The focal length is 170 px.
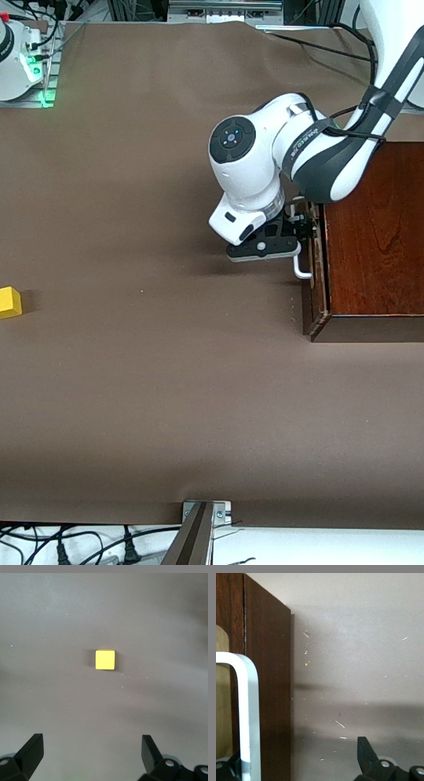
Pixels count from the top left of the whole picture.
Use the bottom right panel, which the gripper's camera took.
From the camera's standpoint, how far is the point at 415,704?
0.223 meters

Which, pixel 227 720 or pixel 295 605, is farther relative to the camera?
pixel 295 605

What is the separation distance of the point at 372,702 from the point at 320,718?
8.2 cm

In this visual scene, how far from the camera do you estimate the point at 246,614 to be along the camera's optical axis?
0.158m

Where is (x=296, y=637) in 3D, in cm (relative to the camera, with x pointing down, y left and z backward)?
(-6.2, 3.6, -26.3)

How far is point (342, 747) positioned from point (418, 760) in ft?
0.342

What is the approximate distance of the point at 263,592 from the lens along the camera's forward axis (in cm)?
18.4

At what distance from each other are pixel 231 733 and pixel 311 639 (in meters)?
0.168

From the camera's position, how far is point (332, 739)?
0.257 meters

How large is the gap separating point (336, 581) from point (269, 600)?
0.354 feet

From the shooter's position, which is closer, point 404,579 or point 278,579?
point 404,579

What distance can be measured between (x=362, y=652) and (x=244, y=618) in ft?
0.511

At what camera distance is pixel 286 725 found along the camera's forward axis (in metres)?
0.249

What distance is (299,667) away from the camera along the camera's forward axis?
0.869 ft

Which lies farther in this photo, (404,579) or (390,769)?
(404,579)

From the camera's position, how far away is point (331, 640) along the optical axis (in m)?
0.249

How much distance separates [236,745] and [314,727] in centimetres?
13.4

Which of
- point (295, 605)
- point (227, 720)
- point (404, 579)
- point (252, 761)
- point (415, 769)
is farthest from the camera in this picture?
point (295, 605)

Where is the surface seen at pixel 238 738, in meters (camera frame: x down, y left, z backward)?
(0.056, 0.074, -0.149)

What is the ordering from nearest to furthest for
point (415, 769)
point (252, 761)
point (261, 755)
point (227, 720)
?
point (415, 769) < point (252, 761) < point (227, 720) < point (261, 755)

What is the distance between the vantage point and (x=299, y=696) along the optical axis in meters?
0.267

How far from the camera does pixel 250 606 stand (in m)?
0.164

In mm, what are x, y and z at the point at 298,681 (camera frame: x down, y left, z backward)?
(8, 34, -266)
